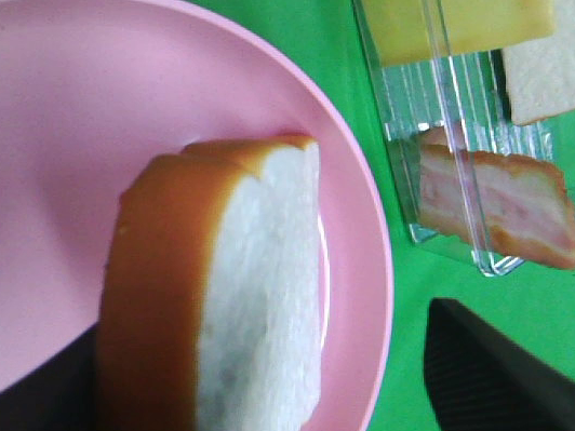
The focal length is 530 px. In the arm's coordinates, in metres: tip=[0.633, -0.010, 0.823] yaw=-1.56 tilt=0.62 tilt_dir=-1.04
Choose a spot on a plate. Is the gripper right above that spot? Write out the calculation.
Plate: pixel (74, 81)
Going straight down, the gripper lands at: (155, 271)
Offset right in the picture ~ -0.028 m
Offset up in the picture ~ 0.064 m
Picture right, in the arm's axes = (cos(yaw), sin(yaw)) = (cos(-1.56), sin(-1.56)) = (0.011, -1.000)
Picture up, in the arm's axes = (-sin(yaw), cos(yaw)) = (1.000, 0.011)
Move = offset right * picture right + offset up * picture up = -0.028 * (0.011, -1.000) + 0.064 * (1.000, 0.011) = (0.064, 0.029) m
New position = tip + move = (0.633, -0.010) + (0.064, 0.029) = (0.697, 0.019) m
Distance to move = sqrt(0.064**2 + 0.029**2) = 0.070 m
Lined up (within 0.02 m)? 0.070 >= 0.02, so no
